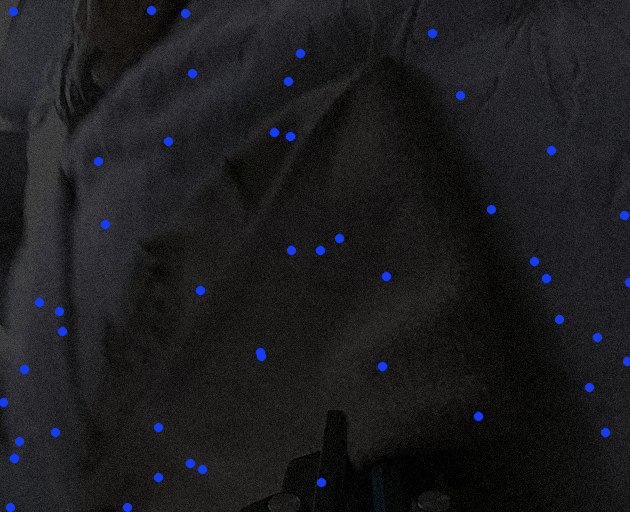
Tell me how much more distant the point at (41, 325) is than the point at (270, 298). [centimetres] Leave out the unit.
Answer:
38.0
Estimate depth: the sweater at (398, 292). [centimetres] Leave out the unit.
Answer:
13.0
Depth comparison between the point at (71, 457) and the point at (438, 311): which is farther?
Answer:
point at (71, 457)
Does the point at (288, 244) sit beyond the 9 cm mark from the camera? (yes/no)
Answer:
yes
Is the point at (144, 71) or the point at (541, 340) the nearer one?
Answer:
point at (541, 340)
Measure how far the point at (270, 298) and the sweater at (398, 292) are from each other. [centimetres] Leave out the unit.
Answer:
7.1
